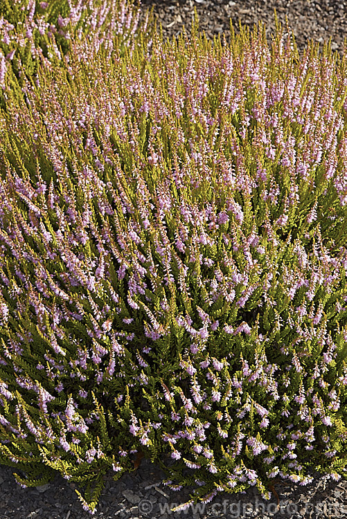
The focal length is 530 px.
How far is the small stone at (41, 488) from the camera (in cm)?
271.9
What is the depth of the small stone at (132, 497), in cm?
262.9
